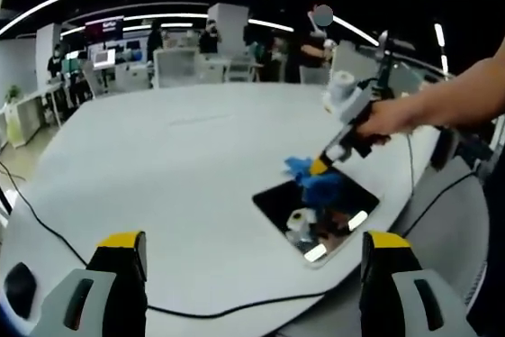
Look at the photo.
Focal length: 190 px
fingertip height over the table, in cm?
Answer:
12.7 centimeters
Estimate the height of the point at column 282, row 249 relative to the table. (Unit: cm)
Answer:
0.0 centimeters
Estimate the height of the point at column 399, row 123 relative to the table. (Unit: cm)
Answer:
17.3 centimeters
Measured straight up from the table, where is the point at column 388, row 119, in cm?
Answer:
17.3 centimeters
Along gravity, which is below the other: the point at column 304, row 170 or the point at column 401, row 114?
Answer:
the point at column 304, row 170
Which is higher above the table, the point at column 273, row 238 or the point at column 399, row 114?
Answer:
the point at column 399, row 114
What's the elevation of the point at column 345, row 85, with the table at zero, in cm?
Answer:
20.5 centimeters
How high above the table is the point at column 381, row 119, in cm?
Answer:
16.9 centimeters
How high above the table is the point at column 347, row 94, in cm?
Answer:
19.1 centimeters
